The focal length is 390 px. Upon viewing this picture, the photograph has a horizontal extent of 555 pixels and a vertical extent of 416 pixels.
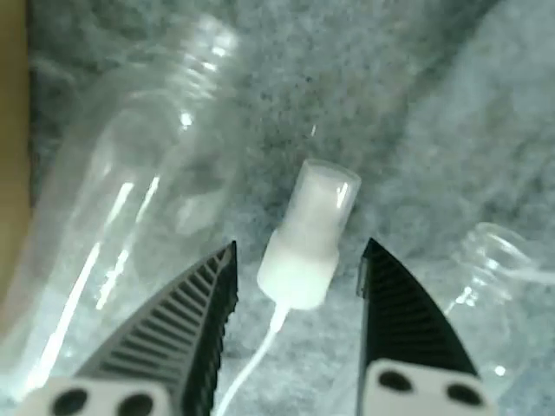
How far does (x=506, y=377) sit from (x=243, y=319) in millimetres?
114

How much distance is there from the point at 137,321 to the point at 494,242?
121mm

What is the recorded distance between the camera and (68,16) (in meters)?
0.121

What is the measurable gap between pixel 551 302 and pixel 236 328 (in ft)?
0.406

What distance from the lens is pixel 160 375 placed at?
3.20 inches

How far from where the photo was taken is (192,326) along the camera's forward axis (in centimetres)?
9.5

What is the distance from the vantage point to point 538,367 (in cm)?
16.3

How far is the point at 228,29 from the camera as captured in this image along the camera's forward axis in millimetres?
120

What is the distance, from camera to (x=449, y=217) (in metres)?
0.138

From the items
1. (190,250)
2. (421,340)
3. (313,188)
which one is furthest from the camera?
(190,250)

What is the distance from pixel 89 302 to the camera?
16.3 centimetres

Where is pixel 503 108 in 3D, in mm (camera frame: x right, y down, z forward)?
(71, -32, 123)

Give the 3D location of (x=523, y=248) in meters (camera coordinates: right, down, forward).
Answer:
(0.088, 0.014, 0.141)

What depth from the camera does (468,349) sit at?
16.0 cm

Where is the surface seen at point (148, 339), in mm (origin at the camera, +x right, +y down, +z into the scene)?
(-29, 30, 90)

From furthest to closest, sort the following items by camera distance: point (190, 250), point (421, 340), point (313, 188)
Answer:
point (190, 250)
point (313, 188)
point (421, 340)

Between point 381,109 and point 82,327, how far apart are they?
0.149 m

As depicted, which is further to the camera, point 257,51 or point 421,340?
point 257,51

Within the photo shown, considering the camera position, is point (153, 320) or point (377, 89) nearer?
point (153, 320)

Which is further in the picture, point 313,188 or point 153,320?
point 313,188

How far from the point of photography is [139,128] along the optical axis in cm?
13.4

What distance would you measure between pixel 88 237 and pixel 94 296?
2.7cm

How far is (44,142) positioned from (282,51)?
8.8 centimetres
